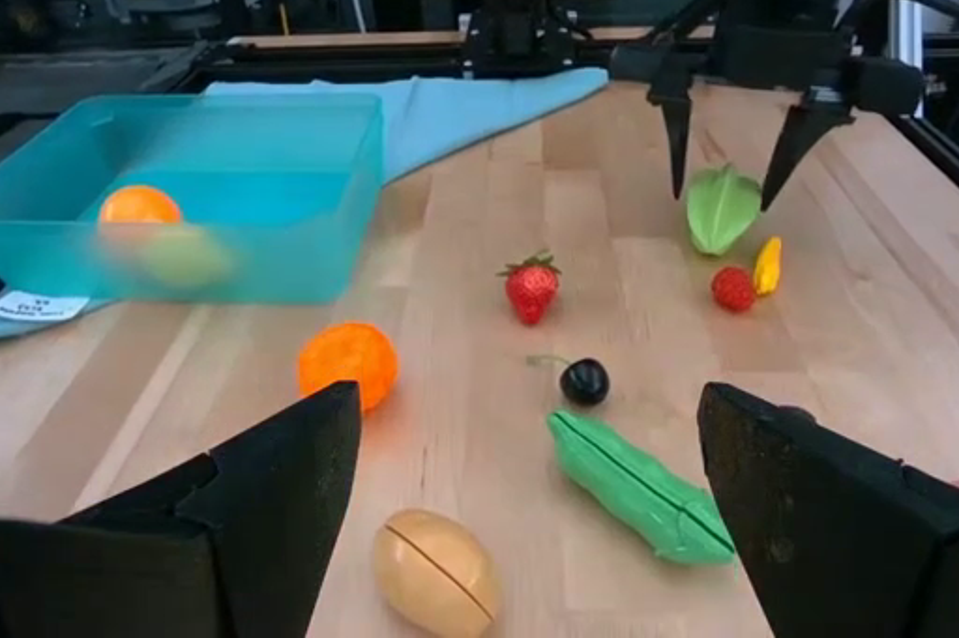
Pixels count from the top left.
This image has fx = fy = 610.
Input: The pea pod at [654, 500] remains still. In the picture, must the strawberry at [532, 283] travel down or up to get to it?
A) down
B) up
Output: A
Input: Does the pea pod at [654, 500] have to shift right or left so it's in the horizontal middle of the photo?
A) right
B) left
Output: B
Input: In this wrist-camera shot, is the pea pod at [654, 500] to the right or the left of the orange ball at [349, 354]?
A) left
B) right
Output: B
